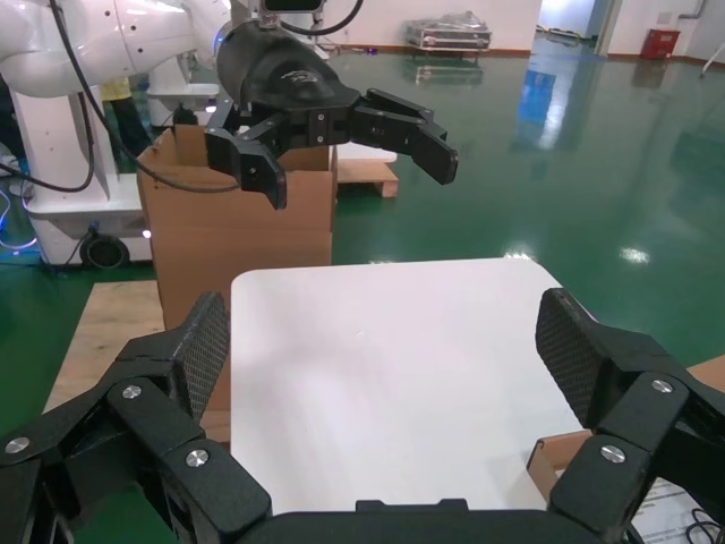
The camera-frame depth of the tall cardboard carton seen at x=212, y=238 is 1.10 m.
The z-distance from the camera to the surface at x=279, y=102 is 0.33 m.
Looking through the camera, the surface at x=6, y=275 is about 2.36 m away.
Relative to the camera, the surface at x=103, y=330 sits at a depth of 2.06 m.
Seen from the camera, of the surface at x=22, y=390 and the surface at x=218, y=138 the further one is the surface at x=22, y=390.
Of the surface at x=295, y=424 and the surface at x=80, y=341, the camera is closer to the surface at x=295, y=424.
